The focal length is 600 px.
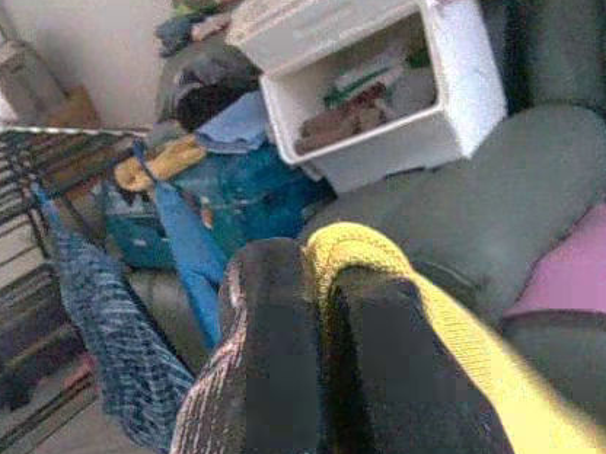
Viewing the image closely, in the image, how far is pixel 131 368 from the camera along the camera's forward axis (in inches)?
30.84

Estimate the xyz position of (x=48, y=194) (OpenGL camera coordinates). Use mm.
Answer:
(-339, 44, -769)

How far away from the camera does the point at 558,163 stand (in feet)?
3.396

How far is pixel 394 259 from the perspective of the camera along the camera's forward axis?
0.096m

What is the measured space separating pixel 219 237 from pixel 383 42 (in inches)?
20.19

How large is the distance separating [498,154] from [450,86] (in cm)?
15.5

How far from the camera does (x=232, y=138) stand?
1.189 metres

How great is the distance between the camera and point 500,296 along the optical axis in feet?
2.748

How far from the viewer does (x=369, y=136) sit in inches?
41.05

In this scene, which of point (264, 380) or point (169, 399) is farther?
point (169, 399)

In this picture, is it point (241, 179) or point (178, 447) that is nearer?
point (178, 447)

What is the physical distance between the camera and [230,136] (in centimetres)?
119.6

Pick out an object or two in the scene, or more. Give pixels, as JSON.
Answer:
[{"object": "cloth", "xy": [517, 399]}]

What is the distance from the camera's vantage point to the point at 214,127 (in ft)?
4.093

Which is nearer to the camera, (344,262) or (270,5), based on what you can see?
(344,262)

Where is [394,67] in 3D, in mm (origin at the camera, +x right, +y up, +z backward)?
(176, 312, -1166)

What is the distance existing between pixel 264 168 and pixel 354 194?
0.182 metres

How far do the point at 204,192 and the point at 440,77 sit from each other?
496mm
